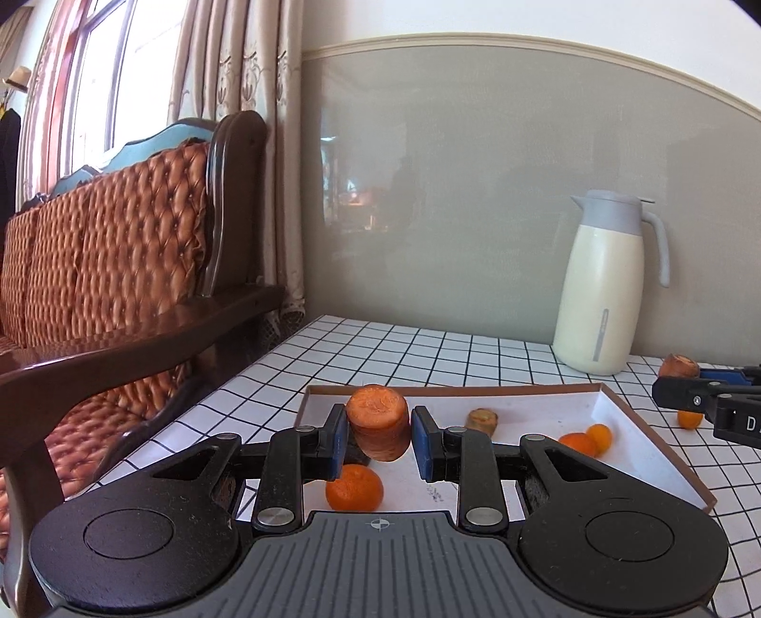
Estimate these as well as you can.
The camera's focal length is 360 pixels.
From the camera's view, to reach the cream thermos jug, which way must the brownish carrot stub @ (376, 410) travel horizontally?
A. left
B. right
B

With the gripper camera view in mind, would the brownish carrot stub be narrower than 1 centimetre?
A. No
B. Yes
A

To end up at the brownish carrot stub, does the cream thermos jug have to move farther from the camera or closer to it?
A. closer
B. farther
A

Down or up in the picture: which way must the cream thermos jug go to end up at the brownish carrot stub?
A. down
B. up
A

